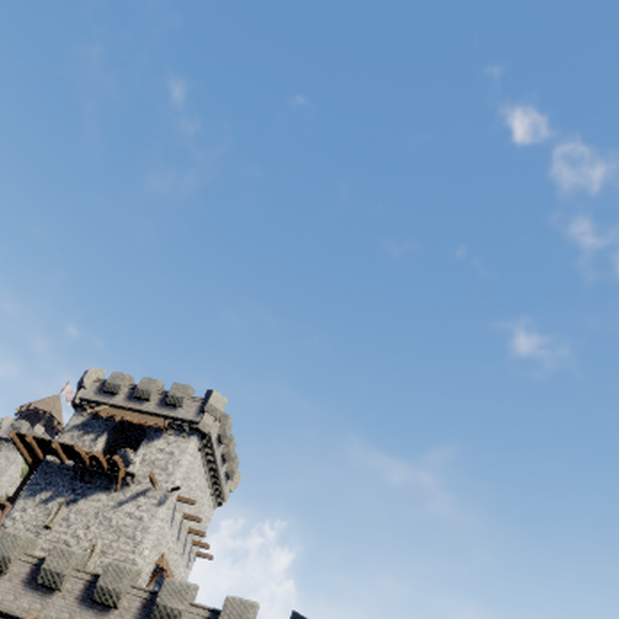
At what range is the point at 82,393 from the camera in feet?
133

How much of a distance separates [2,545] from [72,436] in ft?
42.2

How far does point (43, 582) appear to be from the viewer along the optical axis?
24726 mm

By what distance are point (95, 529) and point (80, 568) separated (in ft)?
26.0

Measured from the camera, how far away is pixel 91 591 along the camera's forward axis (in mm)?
24782

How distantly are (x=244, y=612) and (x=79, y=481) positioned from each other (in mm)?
17339

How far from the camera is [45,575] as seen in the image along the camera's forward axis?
24873 millimetres

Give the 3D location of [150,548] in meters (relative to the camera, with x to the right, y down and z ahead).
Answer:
(-9.84, 14.55, 32.71)

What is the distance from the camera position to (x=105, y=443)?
38374mm

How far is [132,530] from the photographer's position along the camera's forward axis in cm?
3307

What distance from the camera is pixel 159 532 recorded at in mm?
33754

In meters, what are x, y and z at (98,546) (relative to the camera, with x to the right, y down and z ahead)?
(-12.85, 14.33, 32.12)

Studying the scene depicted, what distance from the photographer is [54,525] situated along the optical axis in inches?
1305

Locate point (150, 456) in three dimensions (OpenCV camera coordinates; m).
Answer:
(-11.07, 10.06, 37.12)

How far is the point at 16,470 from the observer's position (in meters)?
72.2

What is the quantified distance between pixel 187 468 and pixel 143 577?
7421 mm
